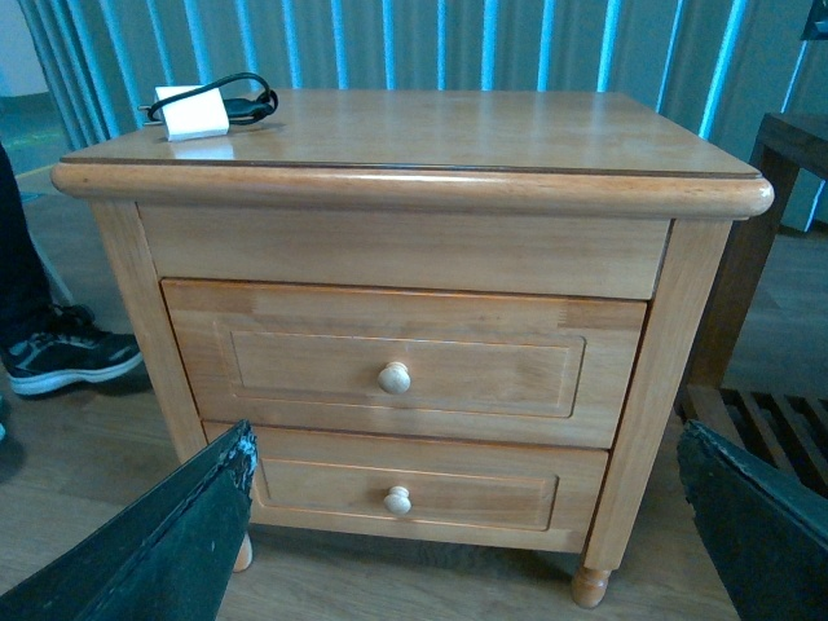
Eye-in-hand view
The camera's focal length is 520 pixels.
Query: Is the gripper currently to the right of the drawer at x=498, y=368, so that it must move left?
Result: no
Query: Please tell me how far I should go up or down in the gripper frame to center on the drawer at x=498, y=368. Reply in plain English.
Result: The up/down offset of the drawer at x=498, y=368 from the tool axis, in the gripper frame, is 17.0 cm down.
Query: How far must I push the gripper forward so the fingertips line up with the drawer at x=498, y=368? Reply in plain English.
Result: Counting only the direction the gripper points, the drawer at x=498, y=368 is ahead of the jaw tips by 25.7 cm.
